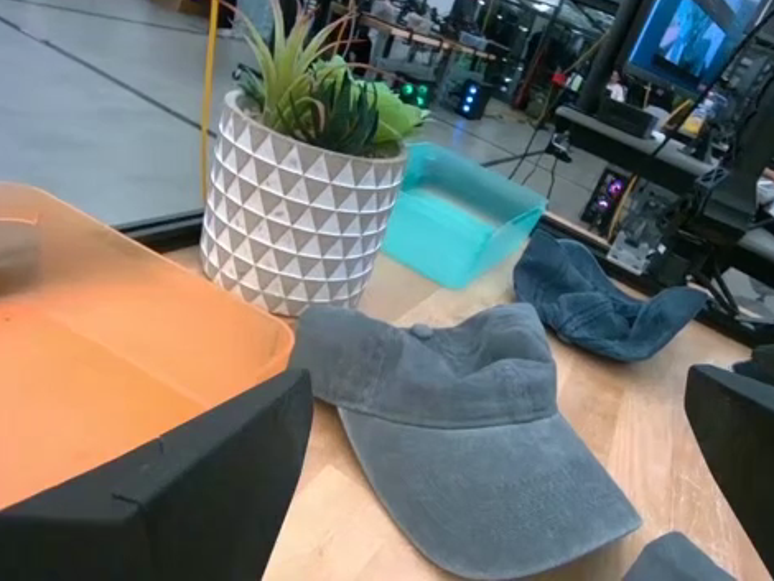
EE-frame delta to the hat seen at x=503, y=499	right by 18 millimetres, down by 129 millimetres and forward by 113 millimetres
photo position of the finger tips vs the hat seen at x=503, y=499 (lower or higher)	higher
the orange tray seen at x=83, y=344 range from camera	286 millimetres
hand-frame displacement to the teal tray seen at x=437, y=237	left by 18 millimetres, down by 70 millimetres and forward by 393 millimetres
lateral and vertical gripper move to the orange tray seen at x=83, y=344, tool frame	left by 206 millimetres and down by 70 millimetres
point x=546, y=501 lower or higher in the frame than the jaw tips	lower
